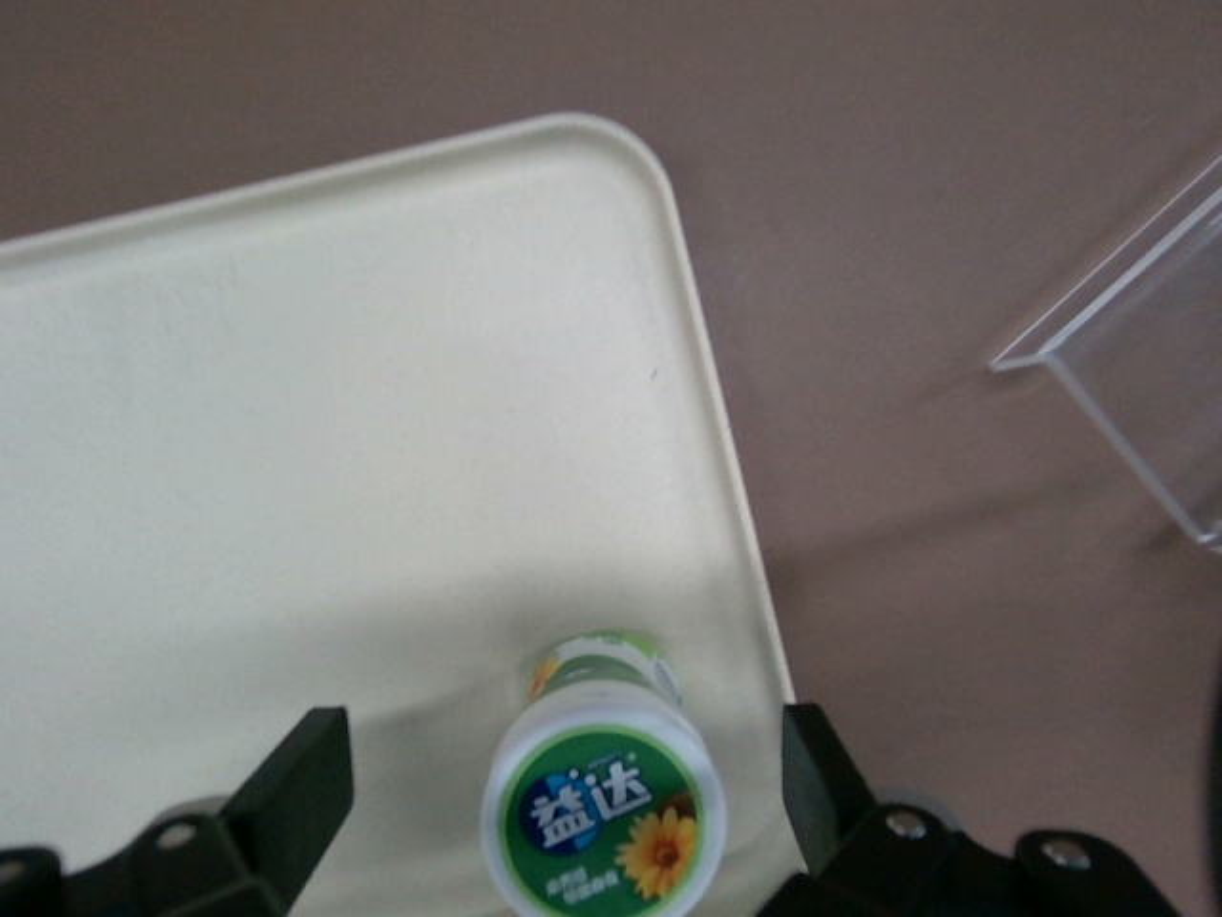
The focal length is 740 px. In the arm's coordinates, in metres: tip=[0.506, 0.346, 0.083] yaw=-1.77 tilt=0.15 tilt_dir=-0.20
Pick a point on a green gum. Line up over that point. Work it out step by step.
Green gum: pixel (602, 803)
Going straight down, the gripper lands at: (575, 701)
Gap right in the picture ≈ 0.005 m
Gap up in the picture ≈ -0.021 m
Picture right, in the arm's axes = (cos(yaw), sin(yaw)) = (cos(-1.77), sin(-1.77)) = (-0.198, -0.980)
Picture up, in the arm's axes = (-sin(yaw), cos(yaw)) = (0.980, -0.198)
Move = gap right * picture right + gap up * picture up = 0.005 * (-0.198, -0.980) + (-0.021) * (0.980, -0.198) = (-0.022, -0.001) m
New position = tip + move = (0.506, 0.346) + (-0.022, -0.001) = (0.484, 0.345) m
Distance to move = sqrt((-0.022)^2 + (-0.001)^2) = 0.022 m
Lined up before moving (within 0.02 m)? 0.022 >= 0.02, so no
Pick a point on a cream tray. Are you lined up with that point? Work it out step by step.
Cream tray: pixel (344, 383)
Going straight down, the gripper lands at: (575, 701)
Gap right in the picture ≈ -0.080 m
Gap up in the picture ≈ 0.083 m
Picture right, in the arm's axes = (cos(yaw), sin(yaw)) = (cos(-1.77), sin(-1.77)) = (-0.198, -0.980)
Picture up, in the arm's axes = (-sin(yaw), cos(yaw)) = (0.980, -0.198)
Move = gap right * picture right + gap up * picture up = -0.080 * (-0.198, -0.980) + 0.083 * (0.980, -0.198) = (0.097, 0.062) m
New position = tip + move = (0.506, 0.346) + (0.097, 0.062) = (0.603, 0.408) m
Distance to move = sqrt(0.097^2 + 0.062^2) = 0.115 m
Lined up (within 0.02 m)? 0.115 >= 0.02, so no
